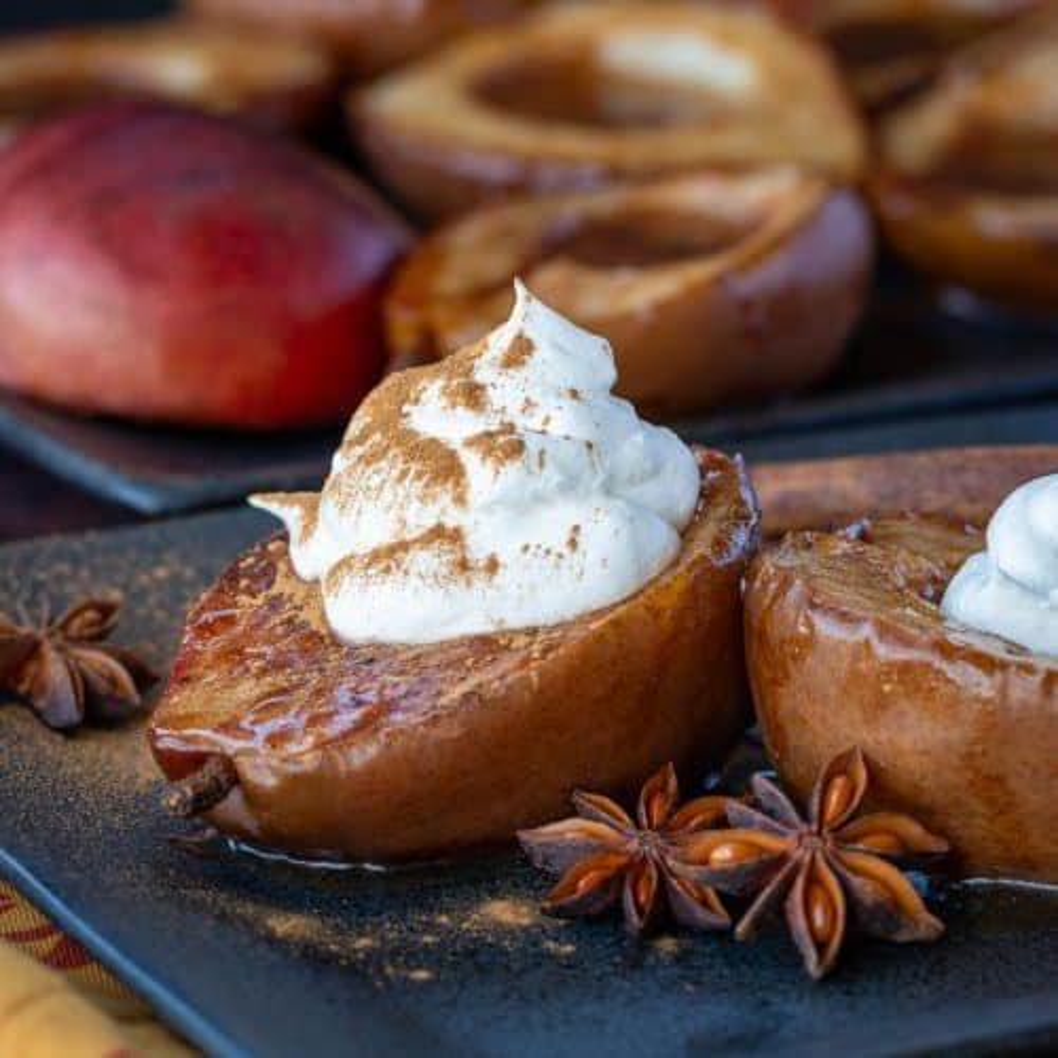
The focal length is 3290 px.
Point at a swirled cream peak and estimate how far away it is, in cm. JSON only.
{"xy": [494, 491], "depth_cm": 39.6}
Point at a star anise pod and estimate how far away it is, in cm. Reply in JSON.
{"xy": [819, 864], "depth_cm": 37.4}
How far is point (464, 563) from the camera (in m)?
0.395
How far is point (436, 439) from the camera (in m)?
0.407
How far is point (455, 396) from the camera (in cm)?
40.8
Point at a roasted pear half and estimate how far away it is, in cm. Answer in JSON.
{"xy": [455, 701], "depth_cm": 38.5}
